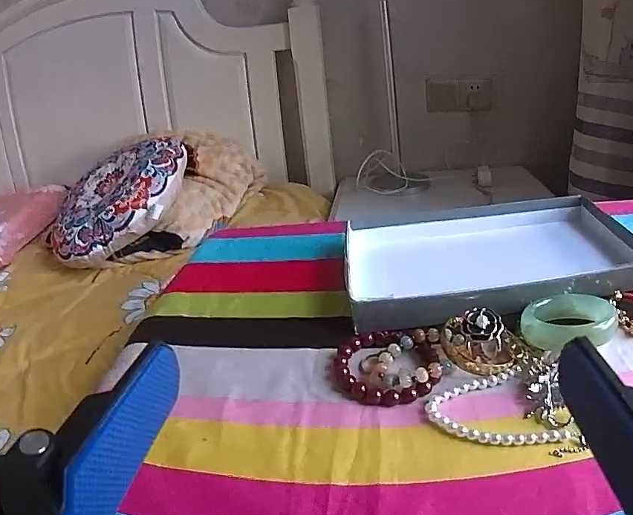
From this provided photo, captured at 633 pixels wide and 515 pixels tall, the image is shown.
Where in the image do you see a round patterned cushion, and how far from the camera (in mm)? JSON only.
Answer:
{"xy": [119, 203], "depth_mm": 864}

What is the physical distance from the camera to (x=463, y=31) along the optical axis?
1038mm

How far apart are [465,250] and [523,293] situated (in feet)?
0.409

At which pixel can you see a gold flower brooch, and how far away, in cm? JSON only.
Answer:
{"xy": [479, 337], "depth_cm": 30.6}

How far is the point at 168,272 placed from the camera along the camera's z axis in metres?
0.897

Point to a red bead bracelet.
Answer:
(371, 394)

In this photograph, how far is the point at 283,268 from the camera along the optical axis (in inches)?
19.77

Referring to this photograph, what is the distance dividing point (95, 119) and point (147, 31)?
1.043ft

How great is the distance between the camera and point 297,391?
1.075 feet

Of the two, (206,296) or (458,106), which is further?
(458,106)

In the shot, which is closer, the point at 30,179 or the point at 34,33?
the point at 34,33

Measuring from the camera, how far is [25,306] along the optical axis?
82.3 cm

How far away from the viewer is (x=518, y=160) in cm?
116.5

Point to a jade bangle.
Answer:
(568, 335)

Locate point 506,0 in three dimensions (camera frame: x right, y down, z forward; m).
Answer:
(0.482, -0.665, 0.980)

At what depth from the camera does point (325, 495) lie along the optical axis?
0.243 meters

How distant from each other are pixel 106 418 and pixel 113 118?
1.353m

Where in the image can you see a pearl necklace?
[468, 433]

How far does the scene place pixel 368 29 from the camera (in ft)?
3.520

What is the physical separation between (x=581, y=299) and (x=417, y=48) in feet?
3.097

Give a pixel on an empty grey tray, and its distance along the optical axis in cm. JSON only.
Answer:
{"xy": [501, 296], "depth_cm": 35.5}

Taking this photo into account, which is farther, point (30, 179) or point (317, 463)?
point (30, 179)

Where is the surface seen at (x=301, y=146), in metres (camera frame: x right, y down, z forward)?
(-0.043, -0.293, 1.197)
